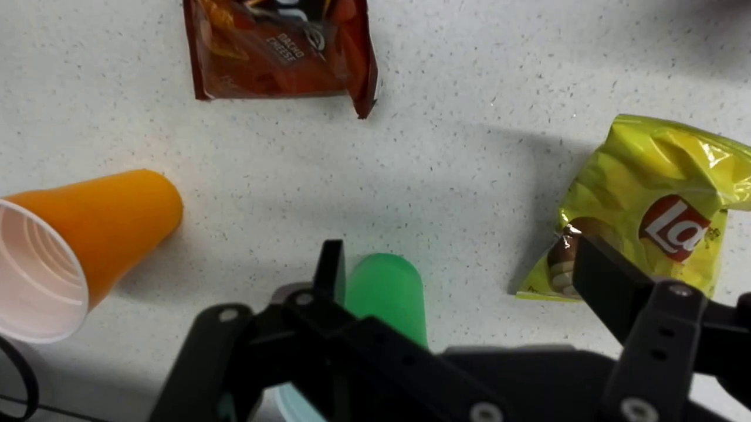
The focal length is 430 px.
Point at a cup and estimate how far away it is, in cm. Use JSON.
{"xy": [82, 229], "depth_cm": 24.0}
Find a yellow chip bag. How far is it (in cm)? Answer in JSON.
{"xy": [663, 179], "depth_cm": 21.8}
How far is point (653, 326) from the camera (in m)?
0.092
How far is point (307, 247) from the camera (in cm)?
33.7
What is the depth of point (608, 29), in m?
0.258
